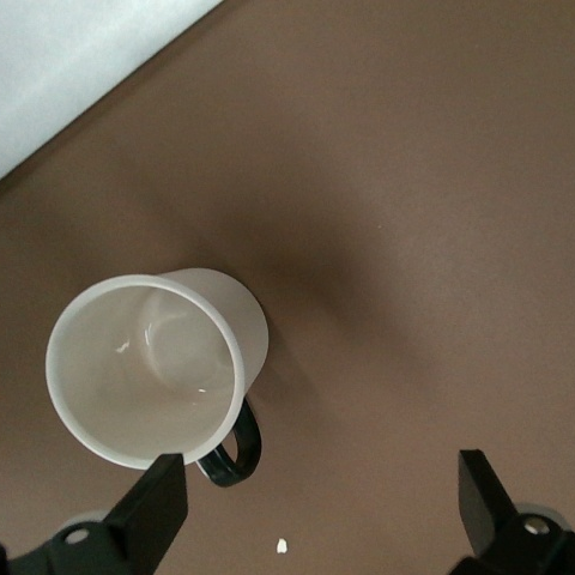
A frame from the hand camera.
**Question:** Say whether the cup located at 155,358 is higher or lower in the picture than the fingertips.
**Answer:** higher

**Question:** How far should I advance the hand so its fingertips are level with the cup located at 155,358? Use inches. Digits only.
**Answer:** 5.6

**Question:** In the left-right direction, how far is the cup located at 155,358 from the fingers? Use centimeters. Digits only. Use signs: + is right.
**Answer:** -11.9

